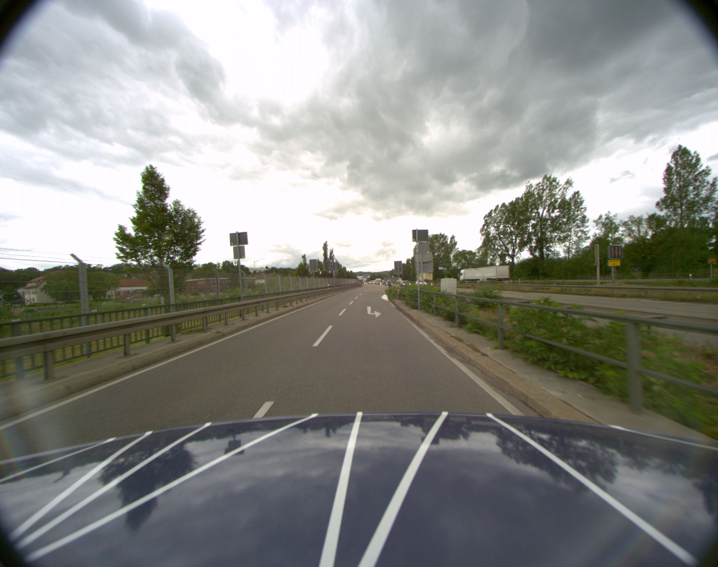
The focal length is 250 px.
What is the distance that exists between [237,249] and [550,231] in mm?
60356

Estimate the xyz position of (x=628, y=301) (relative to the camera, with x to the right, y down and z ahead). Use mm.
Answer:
(16358, 959, 15403)

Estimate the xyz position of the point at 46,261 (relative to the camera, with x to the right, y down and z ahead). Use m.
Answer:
(-6.27, -0.49, 5.04)

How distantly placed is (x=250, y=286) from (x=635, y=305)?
20917 mm

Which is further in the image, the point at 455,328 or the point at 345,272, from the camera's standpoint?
the point at 345,272

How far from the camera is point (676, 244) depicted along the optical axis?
34.8 meters

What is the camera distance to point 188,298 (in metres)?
8.76

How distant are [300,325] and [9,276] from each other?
746 centimetres

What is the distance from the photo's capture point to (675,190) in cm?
3357

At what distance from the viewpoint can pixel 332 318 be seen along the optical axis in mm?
12039

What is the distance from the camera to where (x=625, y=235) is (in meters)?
41.7

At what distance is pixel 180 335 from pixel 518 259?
265 ft

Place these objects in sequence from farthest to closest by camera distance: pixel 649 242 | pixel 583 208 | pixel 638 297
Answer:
pixel 583 208 > pixel 649 242 > pixel 638 297

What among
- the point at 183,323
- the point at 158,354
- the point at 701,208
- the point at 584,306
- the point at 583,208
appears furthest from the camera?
the point at 583,208

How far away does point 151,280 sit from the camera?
7.35 meters

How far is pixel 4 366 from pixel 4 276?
6.17ft

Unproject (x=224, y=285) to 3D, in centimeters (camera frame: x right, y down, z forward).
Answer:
(-599, -4, 1110)

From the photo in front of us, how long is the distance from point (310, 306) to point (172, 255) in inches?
437

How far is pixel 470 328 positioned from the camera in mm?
7494

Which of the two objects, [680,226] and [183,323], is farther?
[680,226]

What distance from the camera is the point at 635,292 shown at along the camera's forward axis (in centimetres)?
1638

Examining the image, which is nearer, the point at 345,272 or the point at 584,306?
the point at 584,306

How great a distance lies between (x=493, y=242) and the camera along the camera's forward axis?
68.6 metres
